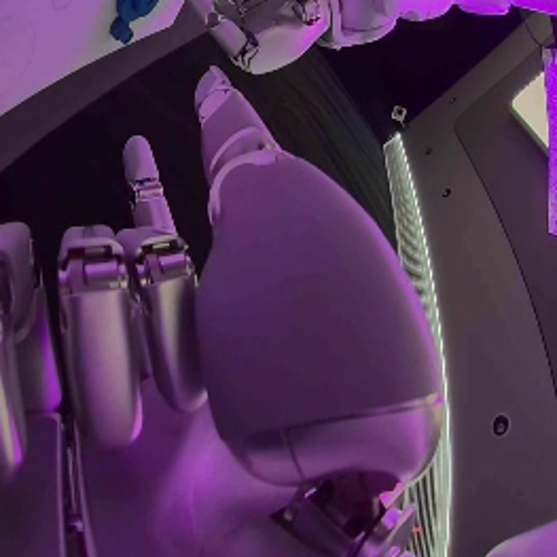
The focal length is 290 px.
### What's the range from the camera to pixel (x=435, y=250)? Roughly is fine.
Looks like 2.2 meters.

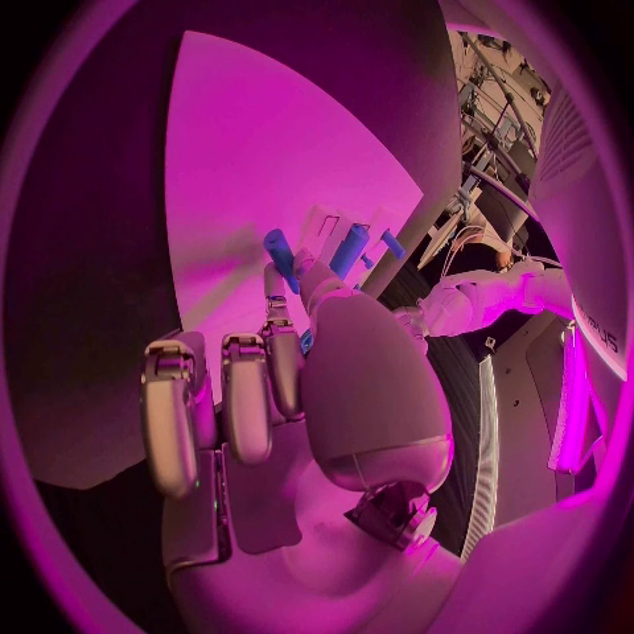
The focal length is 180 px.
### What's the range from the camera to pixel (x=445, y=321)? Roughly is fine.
Looks like 0.3 meters.

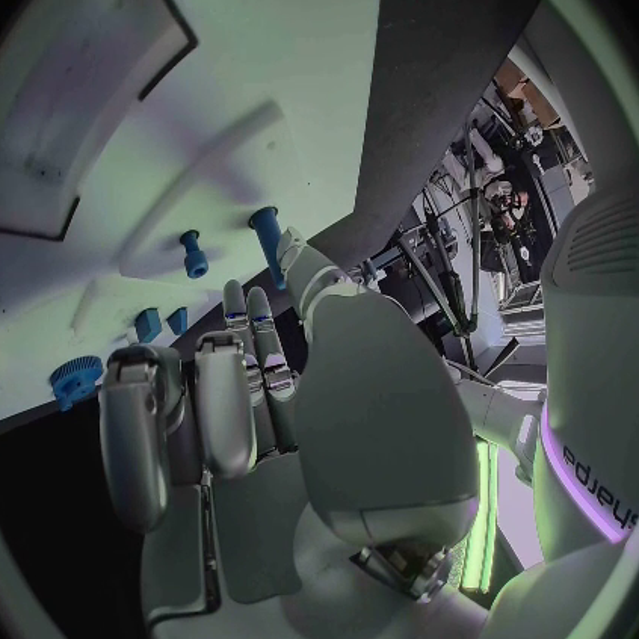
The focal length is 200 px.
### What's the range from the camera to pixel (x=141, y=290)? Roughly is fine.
Looks like 0.1 meters.

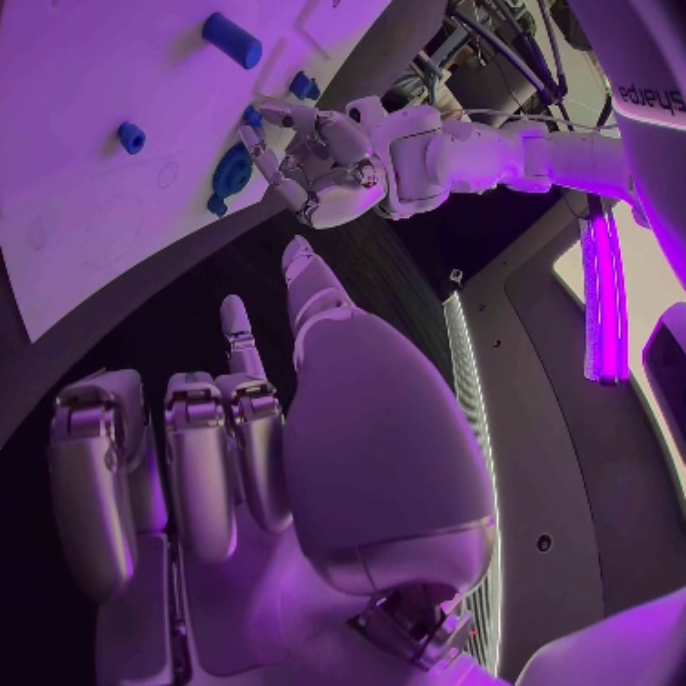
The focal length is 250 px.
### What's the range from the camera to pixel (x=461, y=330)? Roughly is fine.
Looks like 2.7 meters.

